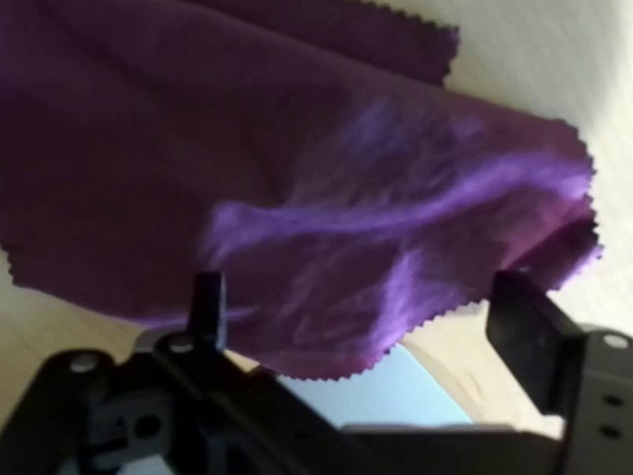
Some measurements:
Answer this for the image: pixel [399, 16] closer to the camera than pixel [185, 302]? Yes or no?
Yes
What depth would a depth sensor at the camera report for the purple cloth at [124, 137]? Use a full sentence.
The scene depth at the purple cloth at [124, 137] is 157 millimetres.
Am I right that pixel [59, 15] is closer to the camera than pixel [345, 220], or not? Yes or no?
Yes
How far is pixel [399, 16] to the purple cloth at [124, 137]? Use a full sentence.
Measured point to point, pixel [399, 16] and the purple cloth at [124, 137] are 78 millimetres apart.
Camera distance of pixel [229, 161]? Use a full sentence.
The image puts pixel [229, 161] at a depth of 157 millimetres.
